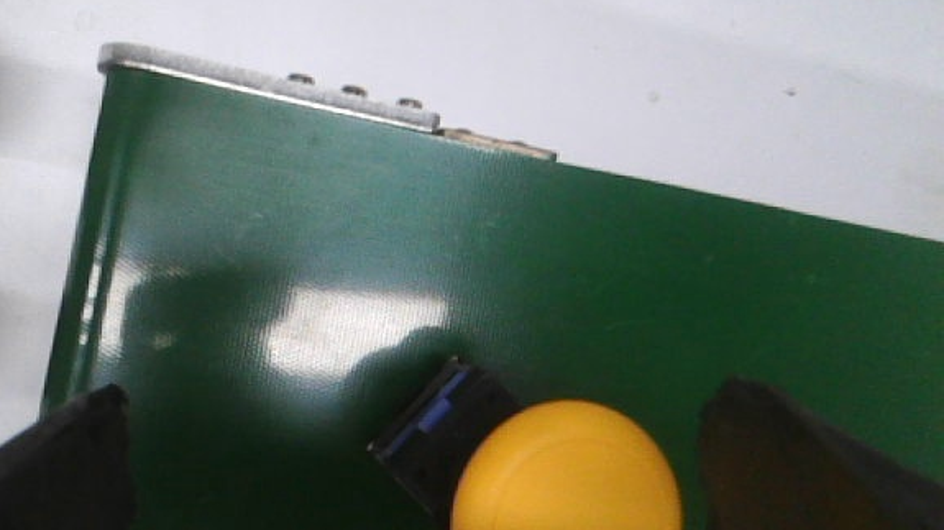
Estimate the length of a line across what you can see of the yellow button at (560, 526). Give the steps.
Actual size ≈ 4.0 cm
Edges: (452, 526), (680, 526)
Size in pixels = 680 - 452 = 228 px
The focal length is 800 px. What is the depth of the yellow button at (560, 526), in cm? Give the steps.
Distance from the camera = focal length · actual size / size in pixels = 800 · 4.0 / 228 = 14.0 cm
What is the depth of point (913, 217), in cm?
31.1
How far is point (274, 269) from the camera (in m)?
0.189
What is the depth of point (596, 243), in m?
0.206
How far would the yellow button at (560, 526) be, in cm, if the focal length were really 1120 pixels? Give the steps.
Distance from the camera = focal length · actual size / size in pixels = 1120 · 4.0 / 228 = 19.6 cm
